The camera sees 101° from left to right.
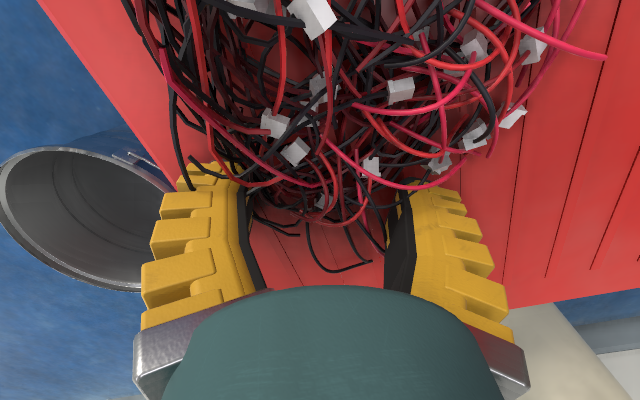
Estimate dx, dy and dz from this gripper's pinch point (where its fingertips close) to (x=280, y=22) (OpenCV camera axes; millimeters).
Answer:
(-9, -41, -63)

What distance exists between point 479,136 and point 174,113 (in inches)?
3.85

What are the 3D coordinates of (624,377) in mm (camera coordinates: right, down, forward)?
(1020, 594, 888)

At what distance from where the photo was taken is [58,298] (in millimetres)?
898

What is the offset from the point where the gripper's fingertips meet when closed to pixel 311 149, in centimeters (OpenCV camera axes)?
(-0.5, -2.3, -1.6)

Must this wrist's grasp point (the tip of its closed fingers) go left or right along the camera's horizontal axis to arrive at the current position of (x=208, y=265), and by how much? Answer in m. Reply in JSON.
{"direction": "left", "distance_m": 0.029}

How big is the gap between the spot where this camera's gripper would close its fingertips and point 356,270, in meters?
0.060

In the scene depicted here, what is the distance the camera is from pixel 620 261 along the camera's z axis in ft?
0.516

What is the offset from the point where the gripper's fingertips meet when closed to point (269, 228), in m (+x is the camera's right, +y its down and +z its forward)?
(-0.028, 0.011, 0.021)

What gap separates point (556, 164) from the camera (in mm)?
120

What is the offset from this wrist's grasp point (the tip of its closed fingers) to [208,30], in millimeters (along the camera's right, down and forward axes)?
(-29, -47, -52)

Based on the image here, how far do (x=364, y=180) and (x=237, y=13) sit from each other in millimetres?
81

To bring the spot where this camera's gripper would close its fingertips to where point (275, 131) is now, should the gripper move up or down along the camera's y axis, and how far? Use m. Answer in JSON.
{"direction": "up", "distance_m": 0.026}

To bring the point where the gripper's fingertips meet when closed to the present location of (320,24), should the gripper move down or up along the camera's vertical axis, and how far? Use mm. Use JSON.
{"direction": "up", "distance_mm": 40}

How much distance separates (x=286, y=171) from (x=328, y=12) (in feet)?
0.194

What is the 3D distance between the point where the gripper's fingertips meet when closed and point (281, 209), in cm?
2.5

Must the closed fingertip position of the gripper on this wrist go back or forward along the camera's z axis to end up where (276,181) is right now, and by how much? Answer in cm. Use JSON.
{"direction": "back", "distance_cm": 2.1}

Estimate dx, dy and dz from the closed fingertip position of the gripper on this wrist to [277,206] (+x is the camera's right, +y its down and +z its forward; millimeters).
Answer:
(-21, -1, 2)

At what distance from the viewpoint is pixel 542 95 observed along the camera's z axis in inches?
4.05

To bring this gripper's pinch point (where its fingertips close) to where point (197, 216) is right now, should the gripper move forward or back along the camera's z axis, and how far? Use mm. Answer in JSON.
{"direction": "back", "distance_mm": 38}
